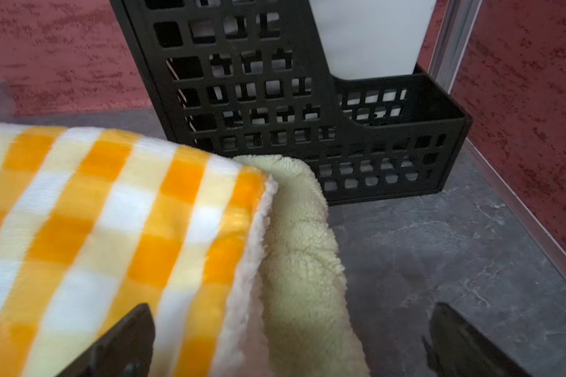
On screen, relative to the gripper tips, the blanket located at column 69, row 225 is higher.
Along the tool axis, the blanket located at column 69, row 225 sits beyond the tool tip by 0.032 metres.
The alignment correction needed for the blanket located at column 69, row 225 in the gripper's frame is 0.099 metres left and 0.015 metres up.
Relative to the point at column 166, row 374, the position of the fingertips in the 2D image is higher.
